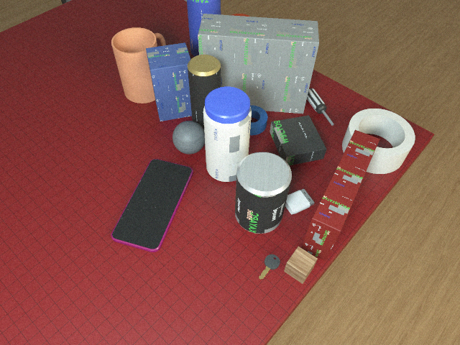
**the jar at (226, 131) broader than 35 mm
Answer yes or no.**
yes

**Width of the cube at (300, 264) please. (in millimeters)**
Approximately 31 mm.

**Which one is more in the foreground, the can at (202, 83) or the cube at (300, 264)?**
The cube.

**The roll of tape at (386, 130) or the jar at (226, 131): which one is farther away from the camera?**
The roll of tape sits farther back.

**What is the true 3D distance from the cube at (300, 264) to the roll of tape at (386, 130) in millimeters?**
Straight line: 318 mm.

